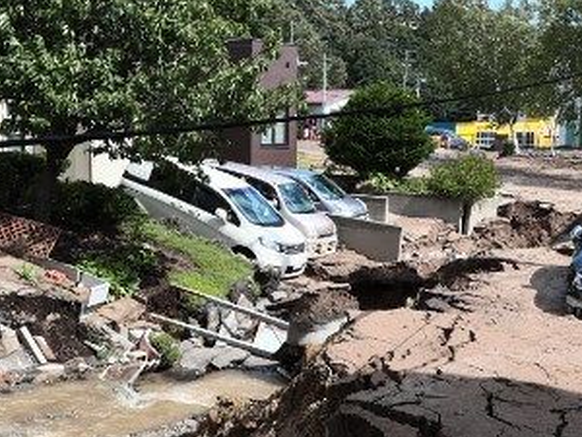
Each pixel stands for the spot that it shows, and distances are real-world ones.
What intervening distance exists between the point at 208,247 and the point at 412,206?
395 inches

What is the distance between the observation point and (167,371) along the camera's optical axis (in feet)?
51.2

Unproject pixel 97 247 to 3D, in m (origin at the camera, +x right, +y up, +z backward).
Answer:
(-3.36, -0.51, -18.65)

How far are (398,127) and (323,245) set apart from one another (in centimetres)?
881

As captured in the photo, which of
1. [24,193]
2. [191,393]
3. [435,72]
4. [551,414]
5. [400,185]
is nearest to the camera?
[551,414]

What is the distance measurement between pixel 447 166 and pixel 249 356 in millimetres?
14340

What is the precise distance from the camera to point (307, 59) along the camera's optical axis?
75672 mm

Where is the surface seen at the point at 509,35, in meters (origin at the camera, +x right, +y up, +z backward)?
(10.10, 8.59, -53.50)

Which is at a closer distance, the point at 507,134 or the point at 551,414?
the point at 551,414

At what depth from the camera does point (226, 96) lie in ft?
61.6

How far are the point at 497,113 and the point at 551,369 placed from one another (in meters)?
44.9

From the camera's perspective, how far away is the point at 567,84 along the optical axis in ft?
146

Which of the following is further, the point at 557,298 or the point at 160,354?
the point at 160,354

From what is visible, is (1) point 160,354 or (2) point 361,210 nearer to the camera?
(1) point 160,354

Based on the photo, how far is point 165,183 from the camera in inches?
892

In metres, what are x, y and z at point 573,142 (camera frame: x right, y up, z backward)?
(16.76, 4.55, -69.03)

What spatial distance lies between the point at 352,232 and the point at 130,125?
7.67 m

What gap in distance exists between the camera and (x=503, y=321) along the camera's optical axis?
1091 centimetres

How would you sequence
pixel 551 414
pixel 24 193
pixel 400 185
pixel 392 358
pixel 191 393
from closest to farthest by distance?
pixel 551 414 < pixel 392 358 < pixel 191 393 < pixel 24 193 < pixel 400 185

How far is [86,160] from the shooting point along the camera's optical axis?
24815 mm

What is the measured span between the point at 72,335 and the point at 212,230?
5983 mm

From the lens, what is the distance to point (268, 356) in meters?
16.0

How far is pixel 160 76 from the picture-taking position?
18.1 metres
